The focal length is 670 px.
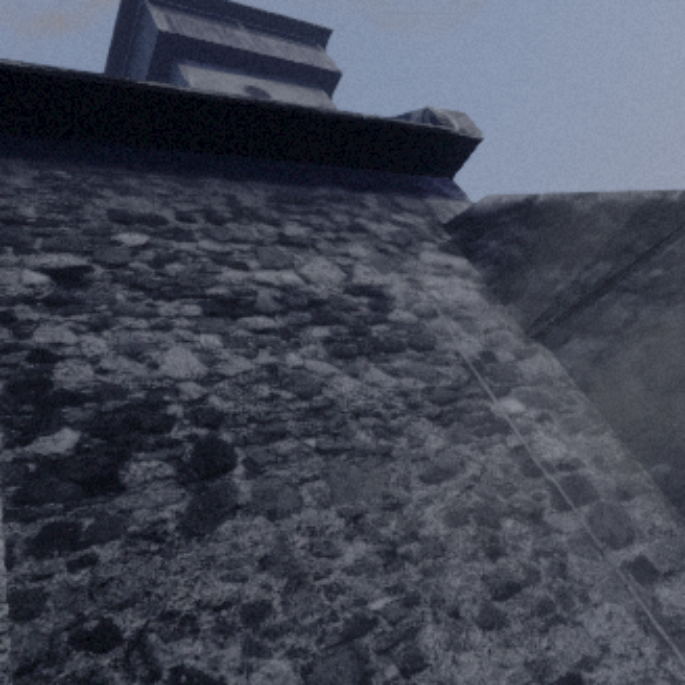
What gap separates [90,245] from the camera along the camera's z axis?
3844 millimetres

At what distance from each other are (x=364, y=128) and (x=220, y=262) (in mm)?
2010

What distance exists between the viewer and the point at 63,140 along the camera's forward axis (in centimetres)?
444

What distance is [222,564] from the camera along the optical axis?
2873 mm

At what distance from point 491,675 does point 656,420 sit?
2171 mm

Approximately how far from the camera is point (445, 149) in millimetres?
6011

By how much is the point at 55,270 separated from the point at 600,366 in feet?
11.7

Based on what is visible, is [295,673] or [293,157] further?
[293,157]

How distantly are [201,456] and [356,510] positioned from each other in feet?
2.53

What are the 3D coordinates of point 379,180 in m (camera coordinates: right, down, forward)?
(0.32, -1.47, 5.82)

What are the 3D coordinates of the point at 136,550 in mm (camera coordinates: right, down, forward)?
(-808, 791, 2775)

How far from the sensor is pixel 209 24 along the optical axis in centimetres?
1200

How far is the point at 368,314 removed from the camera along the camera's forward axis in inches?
173

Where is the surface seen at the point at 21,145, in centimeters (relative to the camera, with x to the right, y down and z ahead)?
(-210, -130, 424)

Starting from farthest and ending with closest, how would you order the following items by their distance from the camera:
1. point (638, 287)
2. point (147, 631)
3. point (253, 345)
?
point (638, 287) → point (253, 345) → point (147, 631)

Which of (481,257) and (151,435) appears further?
(481,257)

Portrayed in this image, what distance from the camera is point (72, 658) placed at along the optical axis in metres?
2.45

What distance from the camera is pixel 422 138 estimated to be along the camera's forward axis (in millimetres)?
5772

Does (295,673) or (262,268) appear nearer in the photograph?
(295,673)

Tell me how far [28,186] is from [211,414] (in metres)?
1.92

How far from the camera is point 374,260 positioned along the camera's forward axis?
4885mm

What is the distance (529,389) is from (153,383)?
2456 millimetres

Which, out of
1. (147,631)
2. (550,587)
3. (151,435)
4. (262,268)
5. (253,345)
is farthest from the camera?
(262,268)
